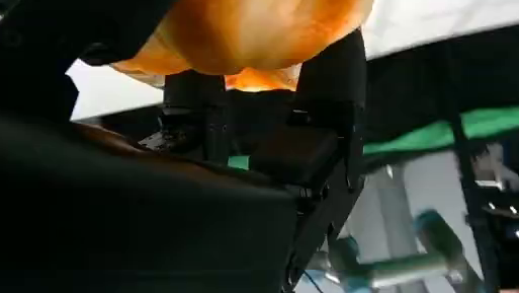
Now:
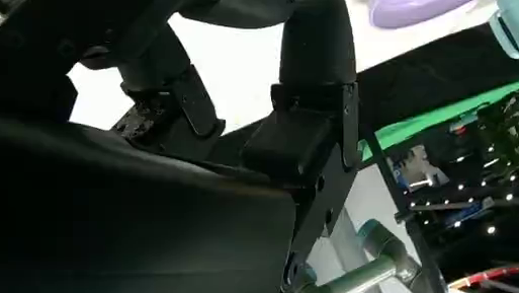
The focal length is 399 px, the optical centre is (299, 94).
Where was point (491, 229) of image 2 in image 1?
out of view
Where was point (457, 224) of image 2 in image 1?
out of view
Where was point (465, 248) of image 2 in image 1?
out of view
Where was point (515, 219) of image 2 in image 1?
out of view
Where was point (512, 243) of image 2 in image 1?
out of view
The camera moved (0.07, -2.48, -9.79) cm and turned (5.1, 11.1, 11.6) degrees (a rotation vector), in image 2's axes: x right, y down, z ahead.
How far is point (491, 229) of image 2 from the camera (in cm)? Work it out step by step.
Same point in image 1: out of view, so can't triangulate
Depth ≈ 506.6 cm
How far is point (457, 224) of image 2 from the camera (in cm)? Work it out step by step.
Same point in image 1: out of view, so can't triangulate
Depth ≈ 538.0 cm
